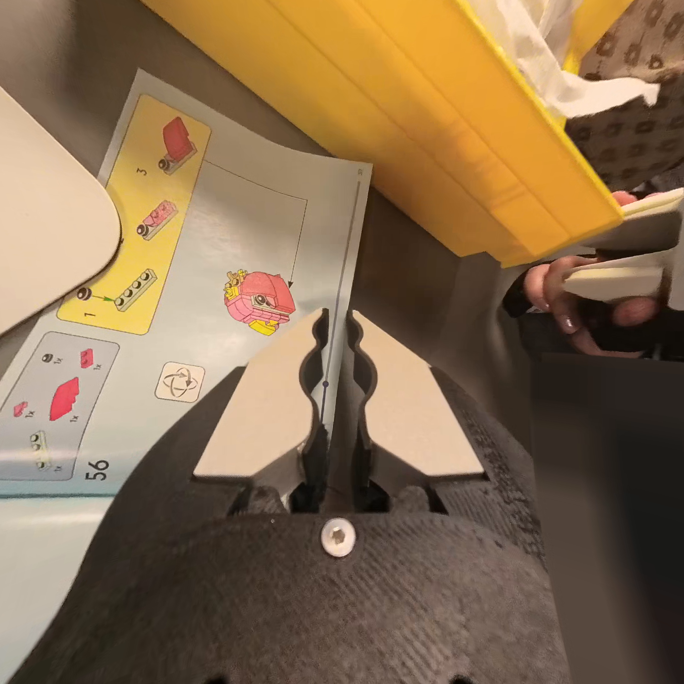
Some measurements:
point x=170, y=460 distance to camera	7 cm.
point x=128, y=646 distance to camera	4 cm.
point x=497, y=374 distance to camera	24 cm.
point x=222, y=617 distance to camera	4 cm.
